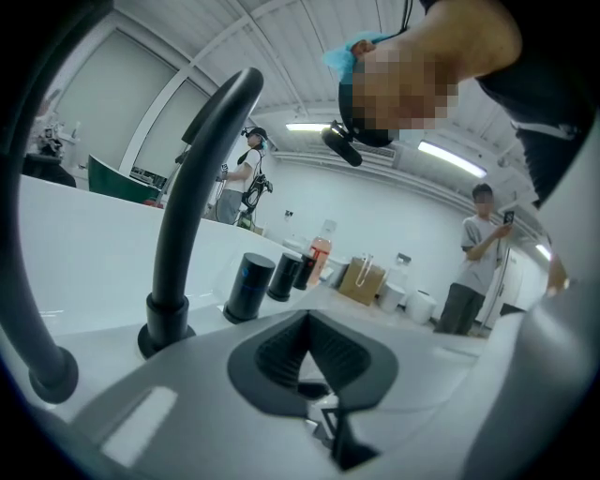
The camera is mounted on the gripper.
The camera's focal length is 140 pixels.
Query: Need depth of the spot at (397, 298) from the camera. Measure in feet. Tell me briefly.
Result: The depth at the spot at (397, 298) is 5.9 feet.
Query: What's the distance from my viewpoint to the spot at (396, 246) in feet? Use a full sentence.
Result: Measured from the camera, the spot at (396, 246) is 8.1 feet away.
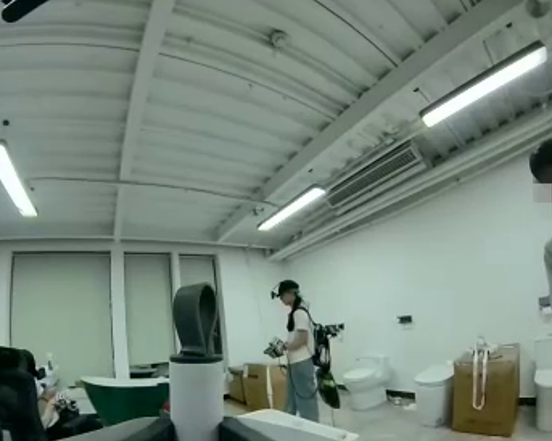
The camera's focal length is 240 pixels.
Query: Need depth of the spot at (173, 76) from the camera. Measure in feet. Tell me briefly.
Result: The depth at the spot at (173, 76) is 5.0 feet.
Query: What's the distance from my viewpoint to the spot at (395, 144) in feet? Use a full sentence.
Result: Measured from the camera, the spot at (395, 144) is 7.6 feet away.
